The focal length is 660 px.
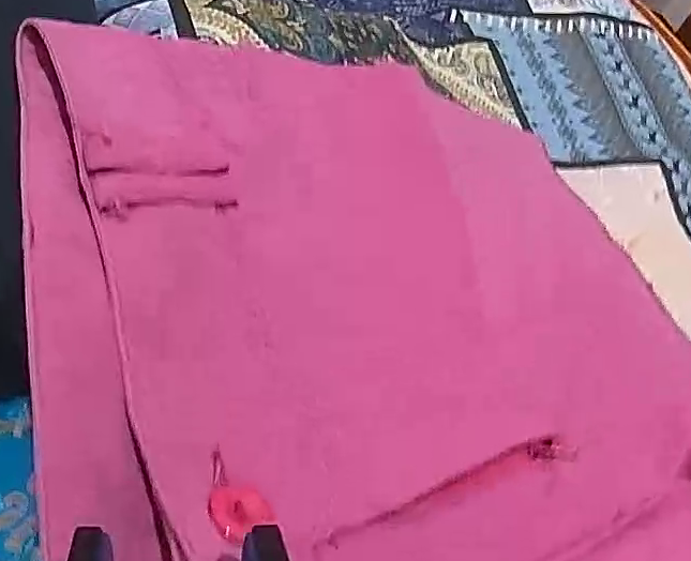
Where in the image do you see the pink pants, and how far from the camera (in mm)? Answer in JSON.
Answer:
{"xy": [390, 336], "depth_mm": 200}

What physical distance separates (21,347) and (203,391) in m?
0.053

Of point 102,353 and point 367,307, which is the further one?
point 367,307

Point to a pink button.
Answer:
[235, 513]

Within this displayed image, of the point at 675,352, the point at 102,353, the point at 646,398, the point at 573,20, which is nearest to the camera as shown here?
the point at 102,353

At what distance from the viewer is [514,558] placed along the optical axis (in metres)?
0.173

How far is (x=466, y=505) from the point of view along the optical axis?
0.177 meters

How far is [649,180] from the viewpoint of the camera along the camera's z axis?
1.347ft

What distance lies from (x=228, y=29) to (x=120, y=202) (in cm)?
13.2

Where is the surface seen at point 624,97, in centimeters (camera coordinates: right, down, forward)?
(21.3, -13.9, 44.9)

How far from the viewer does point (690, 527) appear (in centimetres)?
21.5

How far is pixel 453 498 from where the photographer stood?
17.8 cm

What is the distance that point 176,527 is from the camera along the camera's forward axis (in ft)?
0.415

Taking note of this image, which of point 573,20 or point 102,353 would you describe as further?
point 573,20

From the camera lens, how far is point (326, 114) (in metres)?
0.240

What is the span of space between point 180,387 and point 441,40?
0.365 m

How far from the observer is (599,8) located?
1.584 feet

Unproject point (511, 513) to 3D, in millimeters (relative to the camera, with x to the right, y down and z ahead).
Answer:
(52, 66, 182)

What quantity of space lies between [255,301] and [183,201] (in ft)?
0.113
